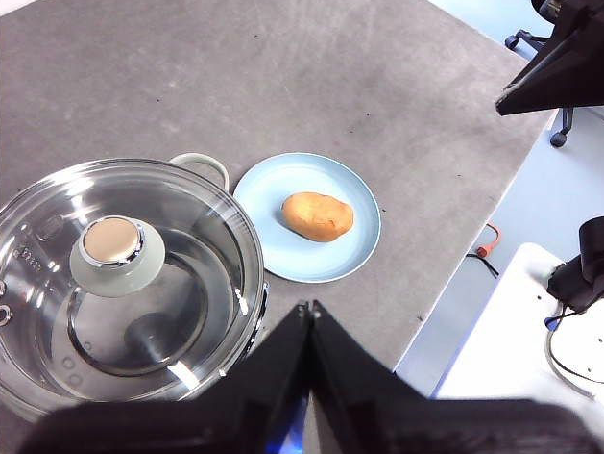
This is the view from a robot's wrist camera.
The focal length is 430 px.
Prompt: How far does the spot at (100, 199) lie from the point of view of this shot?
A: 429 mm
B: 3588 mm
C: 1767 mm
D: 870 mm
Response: A

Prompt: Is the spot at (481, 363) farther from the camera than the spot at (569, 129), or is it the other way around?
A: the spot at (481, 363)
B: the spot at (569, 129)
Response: B

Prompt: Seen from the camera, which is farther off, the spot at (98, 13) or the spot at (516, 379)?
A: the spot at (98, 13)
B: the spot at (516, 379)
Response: A

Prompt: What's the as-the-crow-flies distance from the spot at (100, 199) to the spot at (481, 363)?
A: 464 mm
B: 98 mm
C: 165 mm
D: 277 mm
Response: A

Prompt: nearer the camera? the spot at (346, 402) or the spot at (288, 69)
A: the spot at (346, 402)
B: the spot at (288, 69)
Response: A

